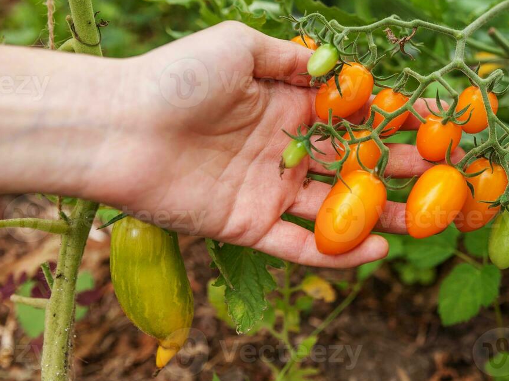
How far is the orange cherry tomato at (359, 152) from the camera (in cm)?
43.7
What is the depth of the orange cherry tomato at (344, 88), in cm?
43.4
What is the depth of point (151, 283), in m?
0.43
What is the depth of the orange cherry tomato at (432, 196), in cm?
41.5
